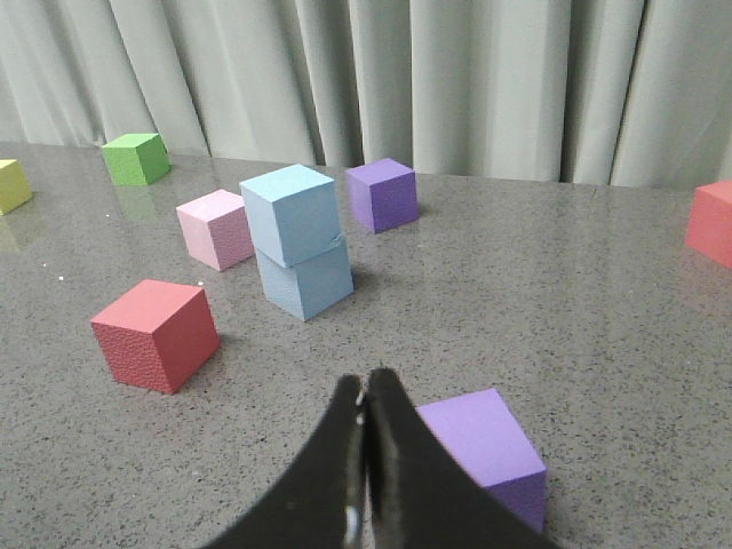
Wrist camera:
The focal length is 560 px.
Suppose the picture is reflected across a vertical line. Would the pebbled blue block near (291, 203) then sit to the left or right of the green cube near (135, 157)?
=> Left
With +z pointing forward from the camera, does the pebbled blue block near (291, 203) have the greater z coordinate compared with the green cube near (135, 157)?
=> No
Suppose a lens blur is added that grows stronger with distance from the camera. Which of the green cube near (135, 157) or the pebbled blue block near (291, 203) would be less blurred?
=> The pebbled blue block
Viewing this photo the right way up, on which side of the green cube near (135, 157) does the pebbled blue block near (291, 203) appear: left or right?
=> Right
